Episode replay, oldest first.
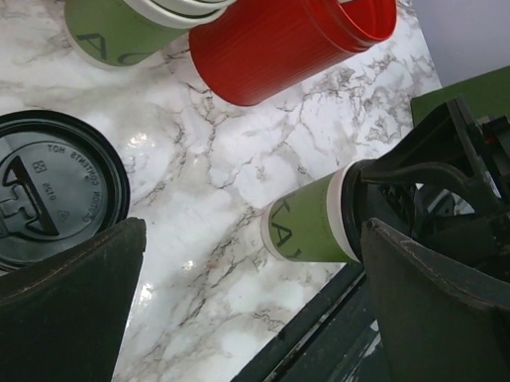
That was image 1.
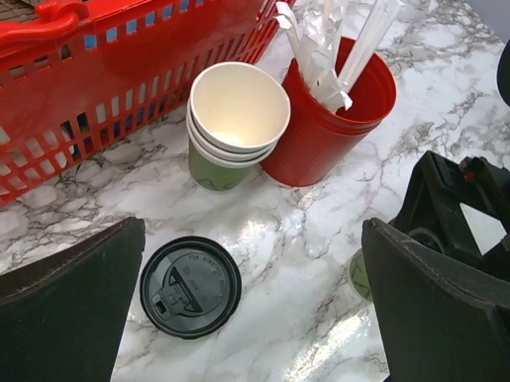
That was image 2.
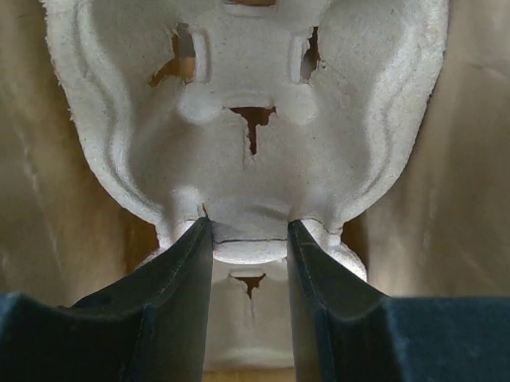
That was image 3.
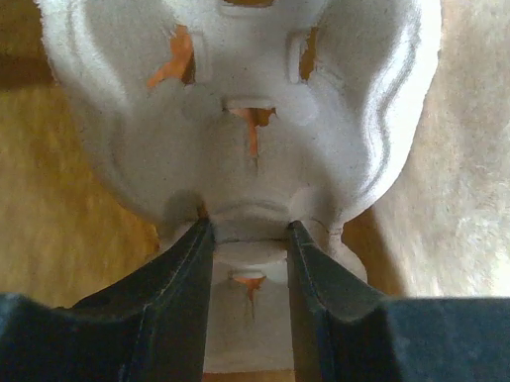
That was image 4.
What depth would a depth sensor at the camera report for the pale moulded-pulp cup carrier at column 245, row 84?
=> 5.5 in
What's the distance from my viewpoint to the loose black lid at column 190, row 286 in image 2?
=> 14.6 in
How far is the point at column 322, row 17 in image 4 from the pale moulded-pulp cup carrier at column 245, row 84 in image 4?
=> 1.4 in
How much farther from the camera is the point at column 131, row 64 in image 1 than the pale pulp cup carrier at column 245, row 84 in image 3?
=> 6.0 in
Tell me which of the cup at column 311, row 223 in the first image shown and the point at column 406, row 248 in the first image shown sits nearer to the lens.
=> the point at column 406, row 248 in the first image shown
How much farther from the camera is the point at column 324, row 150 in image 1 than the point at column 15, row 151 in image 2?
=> 5.9 in
